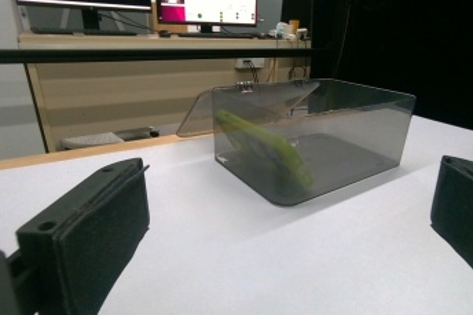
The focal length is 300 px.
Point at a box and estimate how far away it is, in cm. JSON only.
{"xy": [311, 134], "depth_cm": 29.1}
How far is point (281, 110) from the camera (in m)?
0.48
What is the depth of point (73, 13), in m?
1.81
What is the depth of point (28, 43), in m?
1.11
